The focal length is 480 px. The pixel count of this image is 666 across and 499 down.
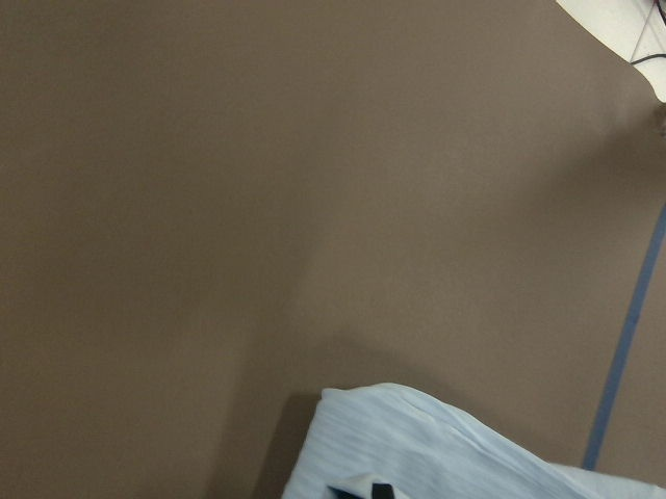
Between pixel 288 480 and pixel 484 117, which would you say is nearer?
pixel 288 480

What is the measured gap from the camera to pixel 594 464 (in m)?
0.282

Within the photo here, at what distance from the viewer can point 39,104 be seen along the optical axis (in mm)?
205

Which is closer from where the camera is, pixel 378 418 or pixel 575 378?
pixel 378 418

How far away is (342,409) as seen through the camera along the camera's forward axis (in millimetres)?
219

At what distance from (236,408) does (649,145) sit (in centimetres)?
33.9

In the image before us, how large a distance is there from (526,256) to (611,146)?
0.118 metres

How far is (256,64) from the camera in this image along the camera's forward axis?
24.6 centimetres

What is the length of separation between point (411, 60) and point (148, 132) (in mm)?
156

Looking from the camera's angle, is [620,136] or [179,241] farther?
[620,136]

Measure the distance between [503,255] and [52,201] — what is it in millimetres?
232

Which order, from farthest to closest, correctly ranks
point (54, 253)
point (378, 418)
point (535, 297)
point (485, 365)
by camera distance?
point (535, 297) → point (485, 365) → point (378, 418) → point (54, 253)

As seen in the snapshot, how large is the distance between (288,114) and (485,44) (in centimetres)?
14.7

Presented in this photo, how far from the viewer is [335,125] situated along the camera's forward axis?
25.7cm

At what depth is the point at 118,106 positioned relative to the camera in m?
0.217

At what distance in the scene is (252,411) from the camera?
216mm

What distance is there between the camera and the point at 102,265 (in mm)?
203

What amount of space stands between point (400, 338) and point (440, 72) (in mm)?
161

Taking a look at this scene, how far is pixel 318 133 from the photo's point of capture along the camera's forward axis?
25.3 cm

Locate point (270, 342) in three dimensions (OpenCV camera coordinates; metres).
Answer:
(-0.029, 0.042, 0.224)

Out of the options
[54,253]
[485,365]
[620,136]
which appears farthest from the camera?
[620,136]

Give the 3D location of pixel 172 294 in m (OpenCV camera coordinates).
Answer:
(-0.070, 0.019, 0.211)

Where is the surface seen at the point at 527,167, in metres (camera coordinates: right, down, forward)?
(0.121, -0.053, 0.303)
